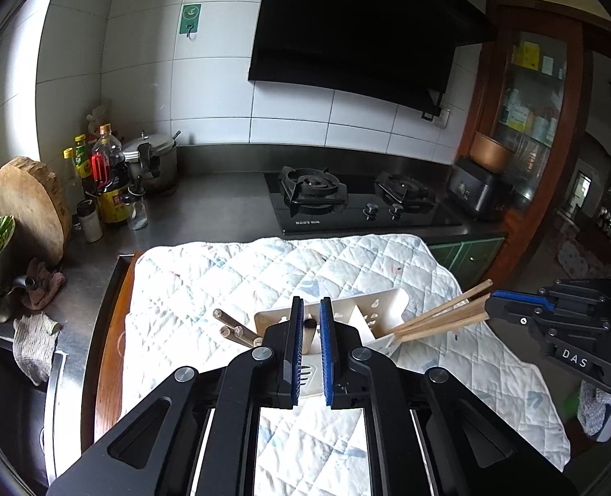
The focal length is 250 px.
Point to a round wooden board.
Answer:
(29,206)

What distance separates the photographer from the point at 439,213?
0.94m

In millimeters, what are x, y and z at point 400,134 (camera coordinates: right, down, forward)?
(469, -558, 1083)

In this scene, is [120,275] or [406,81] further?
[406,81]

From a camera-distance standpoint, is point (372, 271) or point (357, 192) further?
point (357, 192)

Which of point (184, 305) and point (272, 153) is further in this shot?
point (272, 153)

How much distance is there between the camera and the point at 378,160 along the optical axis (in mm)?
1121

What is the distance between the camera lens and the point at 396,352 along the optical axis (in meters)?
0.39

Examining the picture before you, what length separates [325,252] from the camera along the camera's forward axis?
1.920ft

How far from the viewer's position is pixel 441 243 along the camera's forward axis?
31.92 inches

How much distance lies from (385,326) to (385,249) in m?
0.33

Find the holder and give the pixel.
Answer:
(338, 311)

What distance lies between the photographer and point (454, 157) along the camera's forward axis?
1.25m

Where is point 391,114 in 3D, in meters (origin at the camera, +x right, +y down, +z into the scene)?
(0.401, -0.625, 1.005)

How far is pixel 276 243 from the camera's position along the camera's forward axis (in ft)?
1.91

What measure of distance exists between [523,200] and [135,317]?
1565 mm

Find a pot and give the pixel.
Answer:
(154, 162)

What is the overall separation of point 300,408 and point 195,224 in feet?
1.79

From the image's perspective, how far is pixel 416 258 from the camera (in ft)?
2.02

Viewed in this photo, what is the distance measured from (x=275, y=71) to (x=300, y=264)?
2.292 feet

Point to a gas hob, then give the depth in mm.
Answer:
(349, 202), 885 mm
